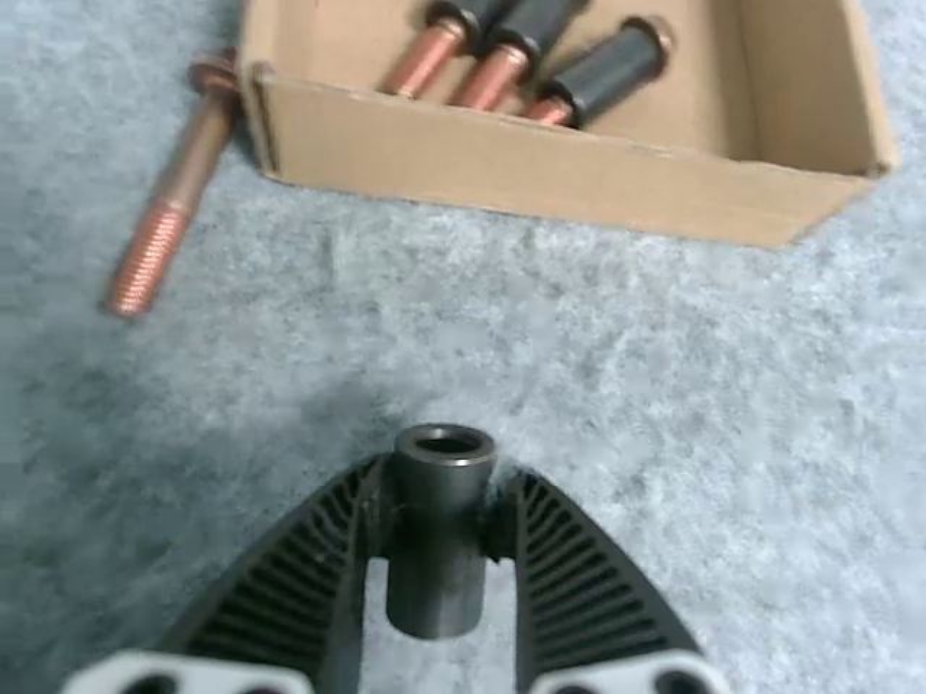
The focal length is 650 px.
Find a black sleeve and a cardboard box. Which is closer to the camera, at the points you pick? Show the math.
Black sleeve: at (437, 528), depth: about 11.2 cm
Cardboard box: at (550, 161), depth: about 15.8 cm
Depths: 11.2 < 15.8
Closer to the camera: black sleeve
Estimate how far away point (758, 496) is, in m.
0.164
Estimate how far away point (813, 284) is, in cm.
19.5
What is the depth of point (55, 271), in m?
0.152
